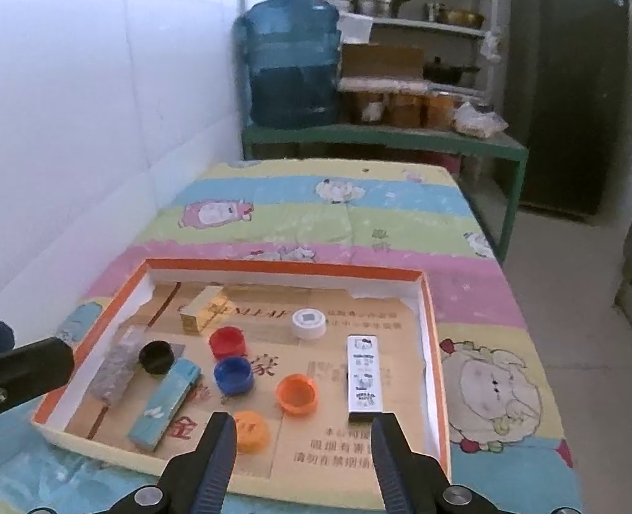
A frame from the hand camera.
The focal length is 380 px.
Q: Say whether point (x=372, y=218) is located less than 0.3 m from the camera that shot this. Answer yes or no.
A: No.
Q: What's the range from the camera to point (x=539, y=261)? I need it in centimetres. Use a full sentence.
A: The distance between the lens and point (x=539, y=261) is 145.6 cm.
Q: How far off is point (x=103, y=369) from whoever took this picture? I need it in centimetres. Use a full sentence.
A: From where the picture was taken, point (x=103, y=369) is about 26.8 cm away.
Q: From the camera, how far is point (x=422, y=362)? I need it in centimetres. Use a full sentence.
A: The camera is separated from point (x=422, y=362) by 30.0 cm.
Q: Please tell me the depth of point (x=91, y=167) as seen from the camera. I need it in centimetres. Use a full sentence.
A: From the viewpoint of this photo, point (x=91, y=167) is 42.7 cm away.
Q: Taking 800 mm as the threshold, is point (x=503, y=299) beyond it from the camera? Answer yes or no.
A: No.
